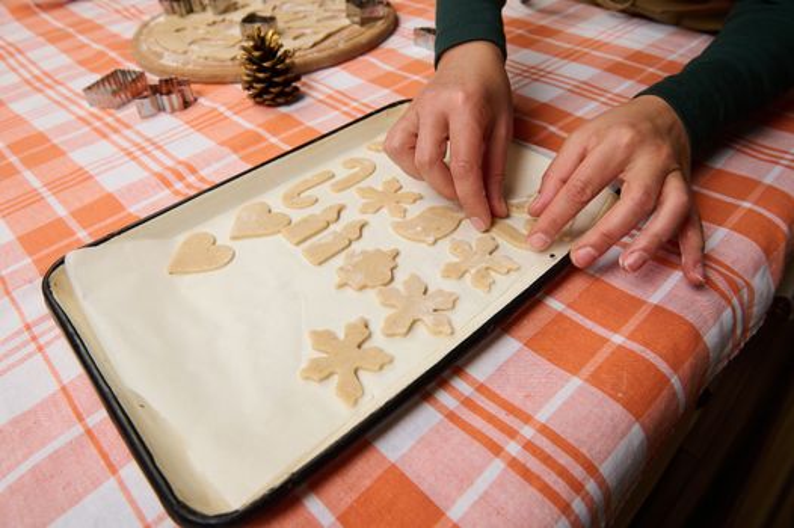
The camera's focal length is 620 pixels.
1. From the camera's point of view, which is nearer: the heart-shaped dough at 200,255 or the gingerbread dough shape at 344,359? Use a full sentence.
The heart-shaped dough at 200,255 and the gingerbread dough shape at 344,359 differ in depth, and the closer of them is the gingerbread dough shape.
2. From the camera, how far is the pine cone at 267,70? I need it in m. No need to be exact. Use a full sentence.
The camera is separated from the pine cone at 267,70 by 0.60 m.
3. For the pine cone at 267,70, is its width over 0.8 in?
Yes
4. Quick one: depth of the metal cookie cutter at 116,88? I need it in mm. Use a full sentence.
The metal cookie cutter at 116,88 has a depth from the camera of 619 mm.
